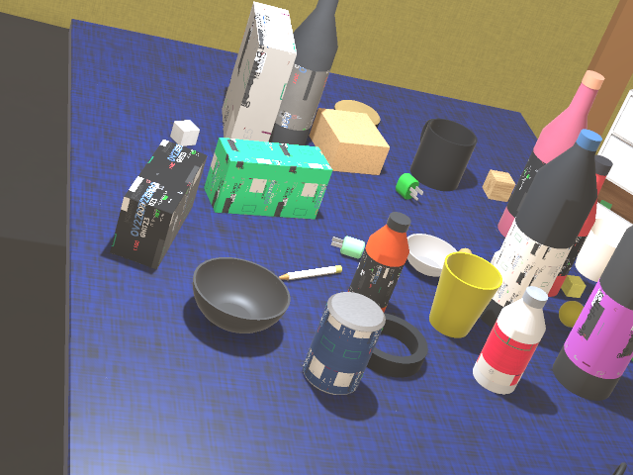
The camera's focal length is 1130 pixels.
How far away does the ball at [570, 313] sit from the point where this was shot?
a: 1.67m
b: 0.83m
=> a: 1.67m
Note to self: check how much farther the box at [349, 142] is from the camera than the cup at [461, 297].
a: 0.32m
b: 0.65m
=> a: 0.32m
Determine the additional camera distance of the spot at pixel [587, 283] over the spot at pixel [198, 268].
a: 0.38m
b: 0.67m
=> a: 0.38m
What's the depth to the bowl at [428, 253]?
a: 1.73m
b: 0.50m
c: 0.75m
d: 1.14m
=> a: 1.73m
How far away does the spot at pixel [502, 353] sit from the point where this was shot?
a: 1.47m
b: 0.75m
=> a: 1.47m
